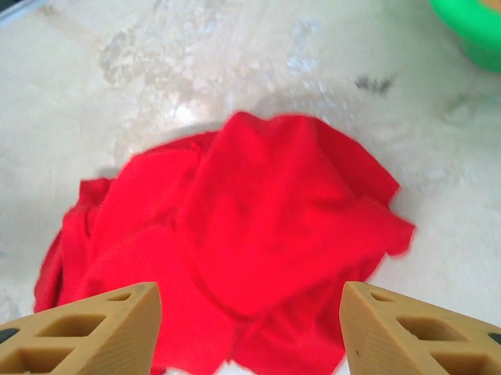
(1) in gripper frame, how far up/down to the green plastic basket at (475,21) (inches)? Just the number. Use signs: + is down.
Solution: -3.0
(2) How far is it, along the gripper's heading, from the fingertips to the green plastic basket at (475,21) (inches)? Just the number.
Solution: 4.1
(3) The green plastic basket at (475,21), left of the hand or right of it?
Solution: right
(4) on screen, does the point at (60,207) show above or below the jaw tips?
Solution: above
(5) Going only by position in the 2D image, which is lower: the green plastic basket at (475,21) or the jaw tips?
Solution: the jaw tips
